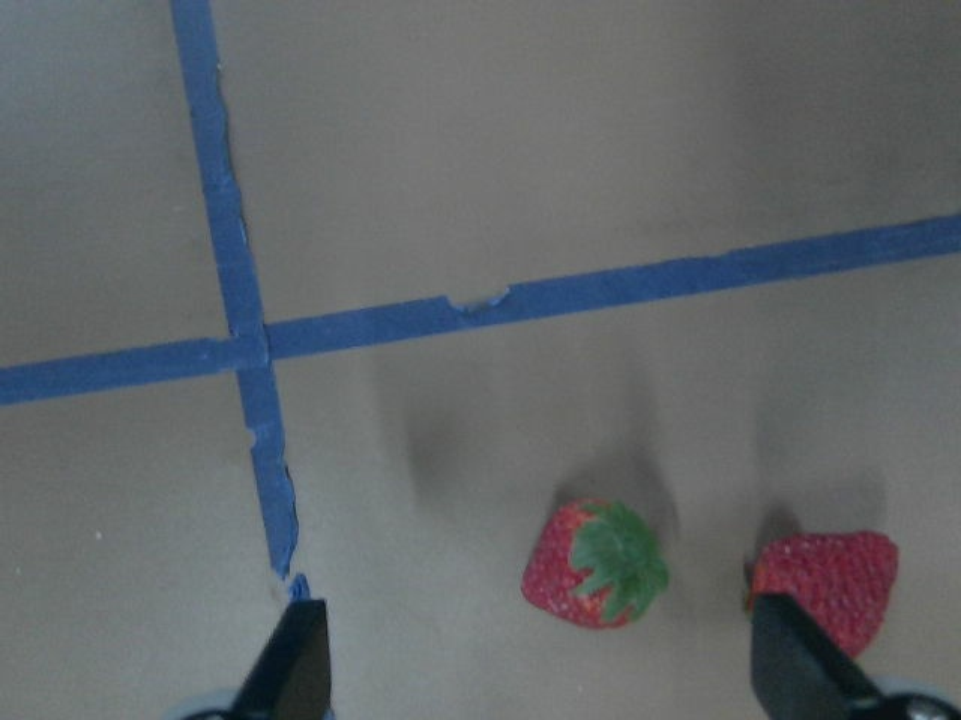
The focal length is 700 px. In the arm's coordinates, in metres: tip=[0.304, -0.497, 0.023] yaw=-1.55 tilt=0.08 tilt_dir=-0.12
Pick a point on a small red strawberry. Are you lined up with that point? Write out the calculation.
Small red strawberry: at (595, 573)
Where the gripper would land: (531, 589)
Gap right in the picture ~ 0.014 m
Gap up in the picture ~ 0.007 m
Picture right, in the arm's axes = (cos(yaw), sin(yaw)) = (cos(-1.55), sin(-1.55)) = (0.021, -1.000)
Picture up, in the arm's axes = (-sin(yaw), cos(yaw)) = (1.000, 0.021)
Move = gap right * picture right + gap up * picture up = 0.014 * (0.021, -1.000) + 0.007 * (1.000, 0.021) = (0.007, -0.014) m
Goal = tip + move = (0.304, -0.497) + (0.007, -0.014) = (0.311, -0.511) m
Length of the move = sqrt(0.007**2 + (-0.014)**2) = 0.016 m
Lined up (within 0.02 m)? 0.016 < 0.02, so yes
